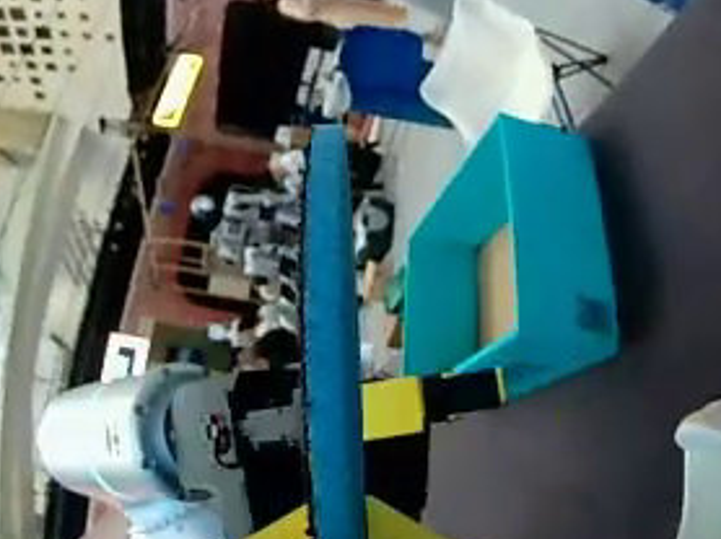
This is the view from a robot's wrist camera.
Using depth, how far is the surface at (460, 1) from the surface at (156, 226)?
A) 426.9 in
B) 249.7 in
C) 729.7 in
B

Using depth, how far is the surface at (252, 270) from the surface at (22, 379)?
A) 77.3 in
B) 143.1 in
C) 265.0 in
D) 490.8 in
B

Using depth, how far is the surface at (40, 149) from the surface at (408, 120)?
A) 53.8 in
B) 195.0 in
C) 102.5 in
B

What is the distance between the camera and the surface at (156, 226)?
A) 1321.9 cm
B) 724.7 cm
B

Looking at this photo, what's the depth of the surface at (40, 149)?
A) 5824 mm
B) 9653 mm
A

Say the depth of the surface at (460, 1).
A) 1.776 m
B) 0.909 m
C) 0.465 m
A

